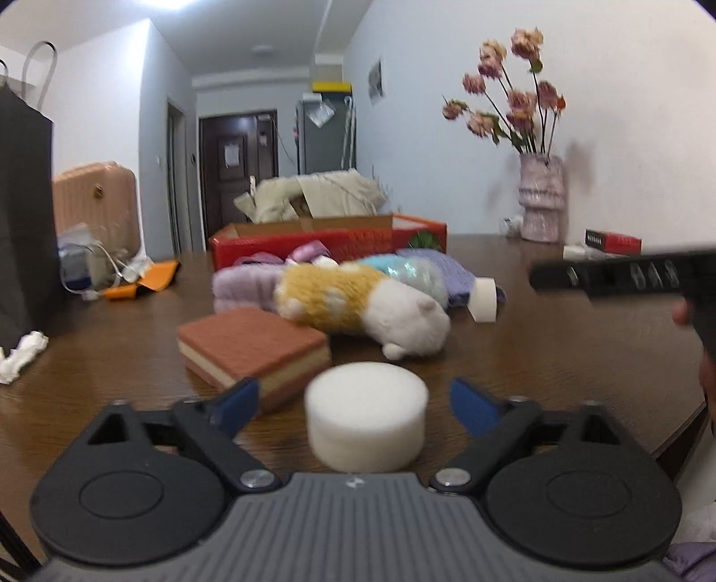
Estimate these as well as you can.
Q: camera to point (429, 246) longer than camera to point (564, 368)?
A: yes
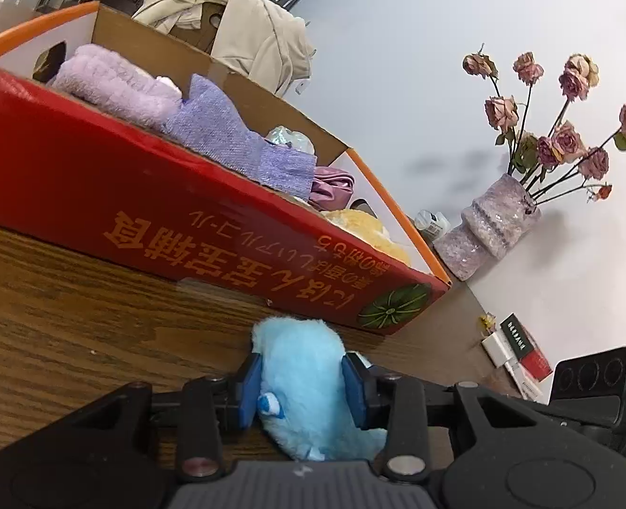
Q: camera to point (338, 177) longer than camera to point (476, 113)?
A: no
